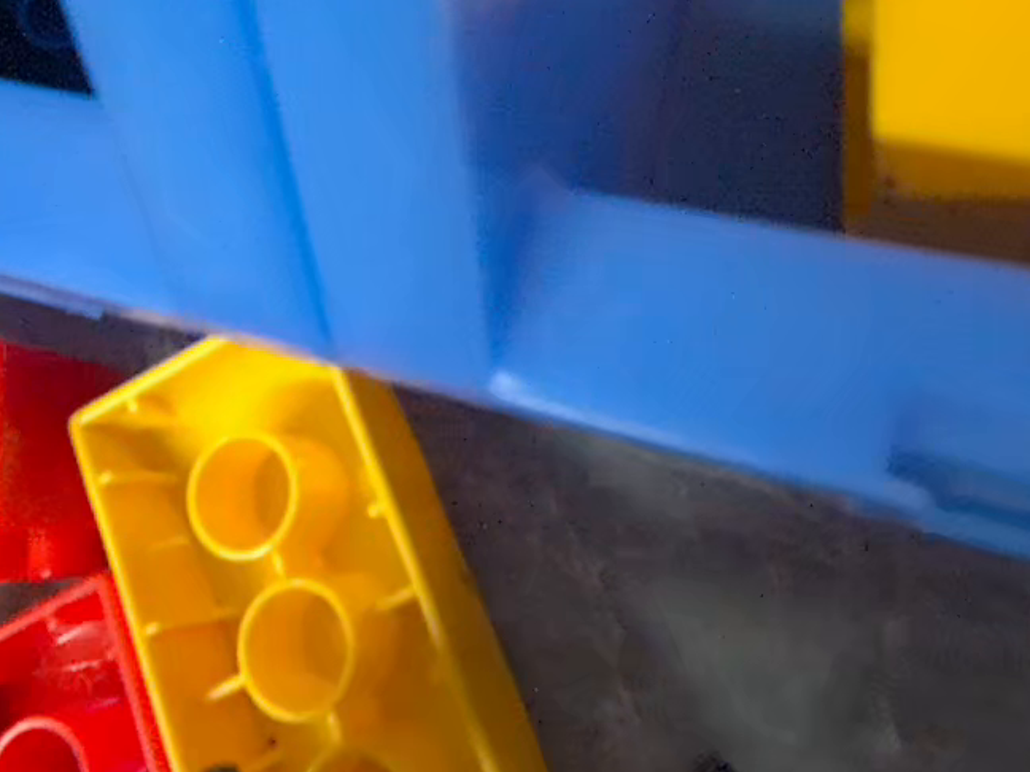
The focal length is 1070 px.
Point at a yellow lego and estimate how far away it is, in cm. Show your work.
Position in the image: (321, 660)
Edge pixels: (163, 734), (493, 636)
Size in the image = √((493 - 163)² + (734 - 636)²) = 344 px
Real size ≈ 3.5 cm
Depth = focal length × real size / size in the image = 1070 × 3.5 / 344 = 10.9 cm
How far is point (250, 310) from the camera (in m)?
0.078
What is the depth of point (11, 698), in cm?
12.1
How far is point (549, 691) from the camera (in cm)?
12.2
